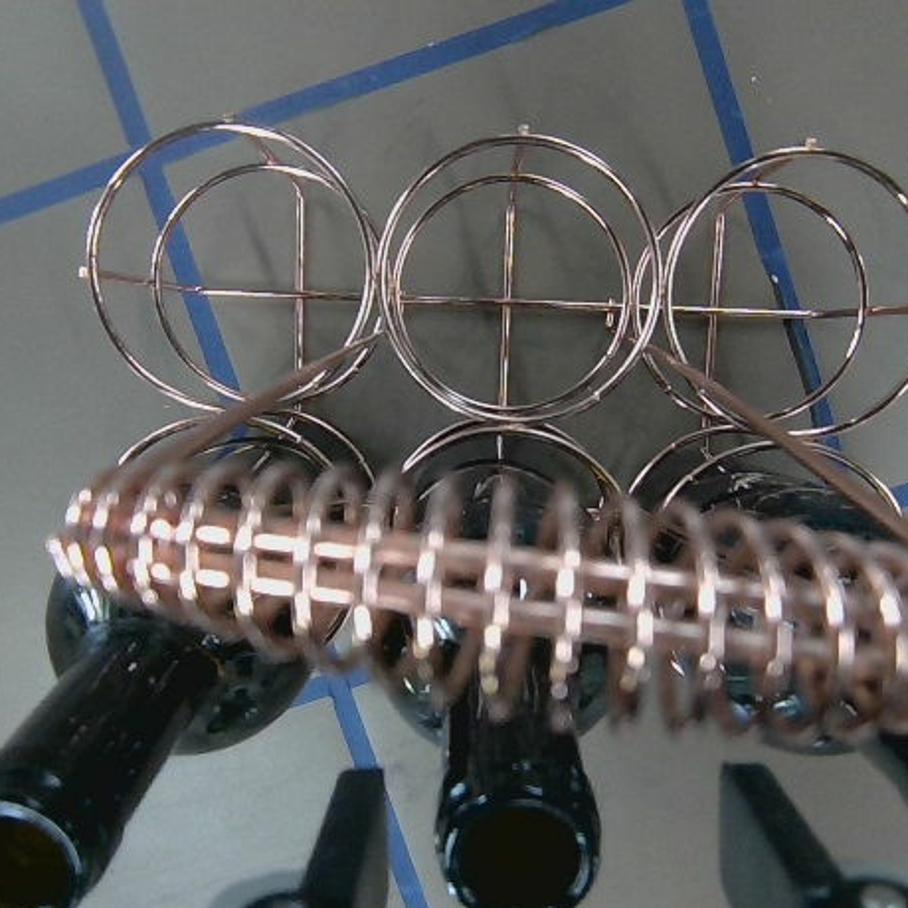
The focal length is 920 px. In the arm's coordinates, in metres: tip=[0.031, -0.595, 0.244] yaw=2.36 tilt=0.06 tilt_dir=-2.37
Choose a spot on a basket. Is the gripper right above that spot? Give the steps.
Basket: pixel (509, 301)
Where the gripper would land: (550, 806)
Offset right in the picture ≈ 0.002 m
Offset up in the picture ≈ 0.119 m
Picture right, in the arm's axes = (cos(yaw), sin(yaw)) = (cos(2.36), sin(2.36)) = (-0.710, 0.704)
Picture up, in the arm's axes = (-sin(yaw), cos(yaw)) = (-0.704, -0.710)
Move = offset right × picture right + offset up × picture up = 0.002 × (-0.710, 0.704) + 0.119 × (-0.704, -0.710) = (-0.085, -0.083) m
New position = tip + move = (0.031, -0.595) + (-0.085, -0.083) = (-0.054, -0.678) m
Distance to move = √((-0.085)² + (-0.083)²) = 0.119 m
Lined up (within 0.02 m)? 0.119 ≥ 0.02, so no
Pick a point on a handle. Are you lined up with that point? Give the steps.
Handle: pixel (558, 594)
Where the gripper would land: (550, 806)
Offset right in the picture ≈ -0.003 m
Offset up in the picture ≈ 0.053 m
Picture right, in the arm's axes = (cos(yaw), sin(yaw)) = (cos(2.36), sin(2.36)) = (-0.710, 0.704)
Picture up, in the arm's axes = (-sin(yaw), cos(yaw)) = (-0.704, -0.710)
Move = offset right × picture right + offset up × picture up = -0.003 × (-0.710, 0.704) + 0.053 × (-0.704, -0.710) = (-0.035, -0.040) m
New position = tip + move = (0.031, -0.595) + (-0.035, -0.040) = (-0.004, -0.635) m
Distance to move = √((-0.035)² + (-0.040)²) = 0.053 m
Lined up (within 0.02 m)? 0.053 ≥ 0.02, so no
